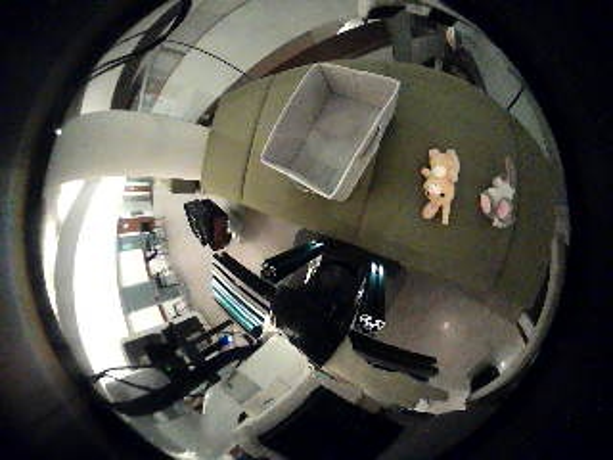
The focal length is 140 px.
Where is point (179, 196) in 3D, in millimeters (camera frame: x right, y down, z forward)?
(-2764, -662, 2475)

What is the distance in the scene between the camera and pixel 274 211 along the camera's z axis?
59.2 centimetres

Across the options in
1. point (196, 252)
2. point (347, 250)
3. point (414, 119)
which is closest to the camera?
point (414, 119)

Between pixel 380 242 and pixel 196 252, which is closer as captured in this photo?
pixel 380 242

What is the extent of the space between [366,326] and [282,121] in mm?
518

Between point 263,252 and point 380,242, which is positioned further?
point 263,252

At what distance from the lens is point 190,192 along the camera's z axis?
171.5 cm

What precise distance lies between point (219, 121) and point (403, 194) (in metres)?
1.16

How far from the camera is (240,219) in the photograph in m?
1.44

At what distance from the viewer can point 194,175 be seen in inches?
43.22

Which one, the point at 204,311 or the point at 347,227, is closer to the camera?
the point at 347,227

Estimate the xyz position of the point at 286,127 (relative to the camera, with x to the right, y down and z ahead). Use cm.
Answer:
(-5.4, -28.4, 36.0)

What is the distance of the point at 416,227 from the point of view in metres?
0.35

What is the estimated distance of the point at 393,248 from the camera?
0.39 metres

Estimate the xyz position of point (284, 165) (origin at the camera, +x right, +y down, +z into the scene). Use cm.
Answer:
(-6.9, -20.5, 46.1)

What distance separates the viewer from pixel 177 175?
0.96m

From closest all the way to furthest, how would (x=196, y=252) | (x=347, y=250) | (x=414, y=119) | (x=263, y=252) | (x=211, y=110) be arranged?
(x=414, y=119) < (x=347, y=250) < (x=263, y=252) < (x=196, y=252) < (x=211, y=110)

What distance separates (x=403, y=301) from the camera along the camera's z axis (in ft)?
2.48

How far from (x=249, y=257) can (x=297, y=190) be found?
1.15m

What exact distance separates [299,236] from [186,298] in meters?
4.77

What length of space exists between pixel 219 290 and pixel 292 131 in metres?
0.53

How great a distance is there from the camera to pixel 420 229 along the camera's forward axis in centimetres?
34.4

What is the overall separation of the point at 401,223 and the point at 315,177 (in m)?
0.31
